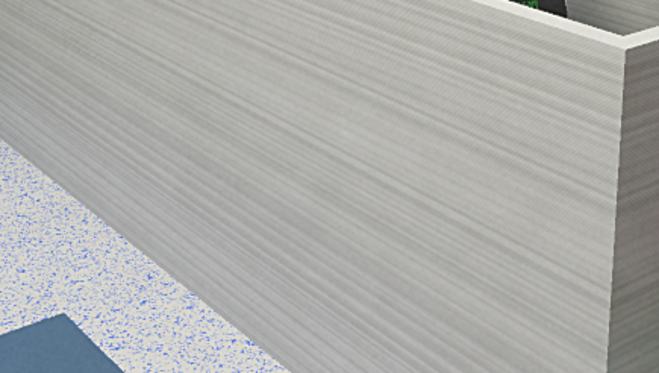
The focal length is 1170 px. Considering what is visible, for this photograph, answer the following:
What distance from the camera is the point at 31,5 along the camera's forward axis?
58.3cm

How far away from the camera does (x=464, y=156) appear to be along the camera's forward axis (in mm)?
325

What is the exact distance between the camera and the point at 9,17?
614 mm

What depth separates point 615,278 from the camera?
0.289 m
